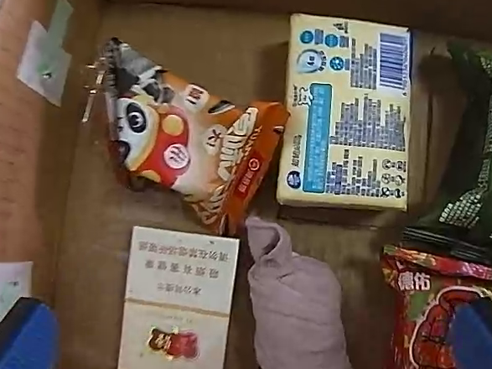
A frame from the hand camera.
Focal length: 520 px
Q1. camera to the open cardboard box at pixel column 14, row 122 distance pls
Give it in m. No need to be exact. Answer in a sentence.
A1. The range from the camera to the open cardboard box at pixel column 14, row 122 is 0.21 metres.

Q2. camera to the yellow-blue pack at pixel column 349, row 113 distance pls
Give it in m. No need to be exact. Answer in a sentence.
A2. The range from the camera to the yellow-blue pack at pixel column 349, row 113 is 0.24 metres.

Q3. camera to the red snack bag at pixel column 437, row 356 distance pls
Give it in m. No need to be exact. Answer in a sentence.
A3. The range from the camera to the red snack bag at pixel column 437, row 356 is 0.23 metres.

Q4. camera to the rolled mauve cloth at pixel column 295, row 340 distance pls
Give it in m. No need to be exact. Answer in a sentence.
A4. The range from the camera to the rolled mauve cloth at pixel column 295, row 340 is 0.22 metres.

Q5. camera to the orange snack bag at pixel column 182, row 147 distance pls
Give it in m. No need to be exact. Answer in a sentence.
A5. The range from the camera to the orange snack bag at pixel column 182, row 147 is 0.23 metres.

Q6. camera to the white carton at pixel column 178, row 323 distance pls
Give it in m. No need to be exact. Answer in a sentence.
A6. The range from the camera to the white carton at pixel column 178, row 323 is 0.25 metres.

